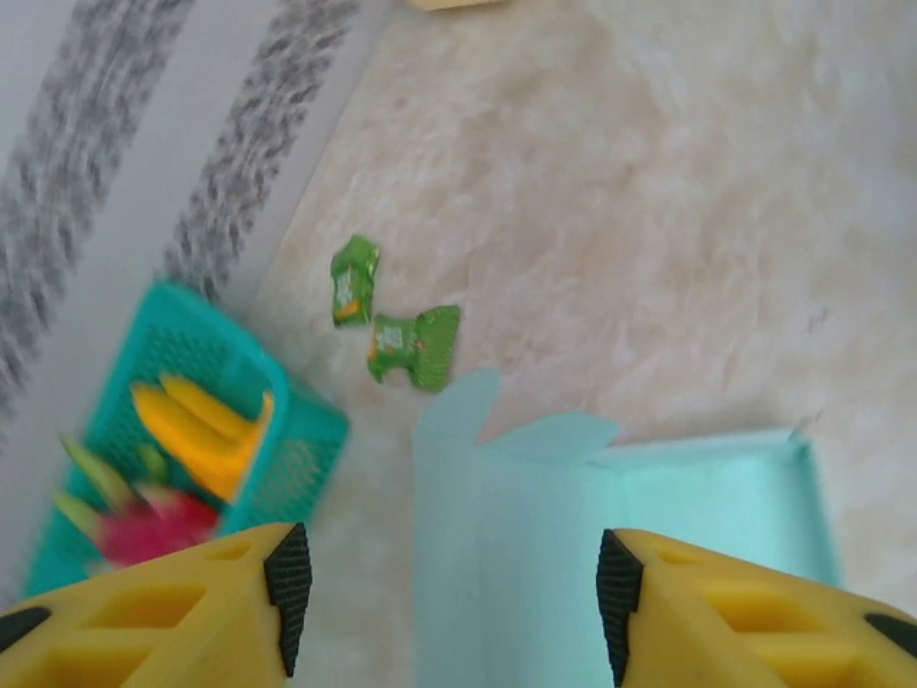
In the frame, is the fruit basket @ (179,336) to the right or to the left of the green packet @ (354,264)? Left.
From this view, does the green packet appear narrower than 2 centimetres? No.
